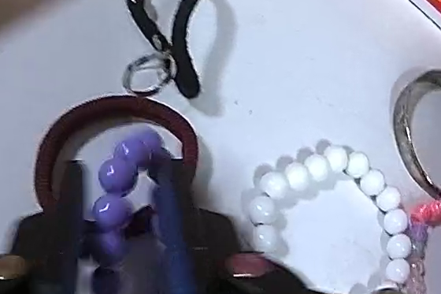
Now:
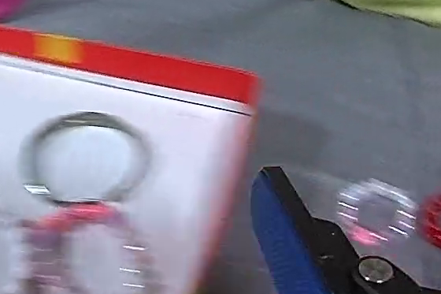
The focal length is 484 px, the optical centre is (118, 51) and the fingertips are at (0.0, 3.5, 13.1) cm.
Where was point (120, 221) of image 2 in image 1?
out of view
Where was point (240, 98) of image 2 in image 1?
out of view
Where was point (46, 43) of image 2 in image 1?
out of view
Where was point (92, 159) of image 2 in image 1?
out of view
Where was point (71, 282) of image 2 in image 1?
[426, 292]
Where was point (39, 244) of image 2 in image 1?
[413, 238]
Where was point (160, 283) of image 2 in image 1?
out of view
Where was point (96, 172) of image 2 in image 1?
out of view
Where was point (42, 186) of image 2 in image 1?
[416, 158]
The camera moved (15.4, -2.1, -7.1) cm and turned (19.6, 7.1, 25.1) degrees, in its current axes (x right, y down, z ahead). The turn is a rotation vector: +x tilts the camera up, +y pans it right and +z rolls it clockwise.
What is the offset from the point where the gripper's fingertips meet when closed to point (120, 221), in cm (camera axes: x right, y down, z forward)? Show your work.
Match in image 1: out of view, so can't triangulate
Depth ≈ 21.6 cm
Right of the camera ≈ 0.1 cm
Down from the camera ≈ 7.9 cm
From the fingertips = (right, down, depth) − fingertips = (0.1, 7.9, 21.6) − (0.0, 3.5, 13.1) = (0.1, 4.4, 8.5) cm
Between the fingers? no
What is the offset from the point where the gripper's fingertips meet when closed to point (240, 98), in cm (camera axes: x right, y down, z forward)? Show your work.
Match in image 1: out of view, so can't triangulate
Depth ≈ 26.3 cm
Right of the camera ≈ 6.8 cm
Down from the camera ≈ 2.6 cm
From the fingertips = (right, down, depth) − fingertips = (6.8, 2.6, 26.3) − (0.0, 3.5, 13.1) = (6.8, -0.9, 13.2) cm
Between the fingers? no
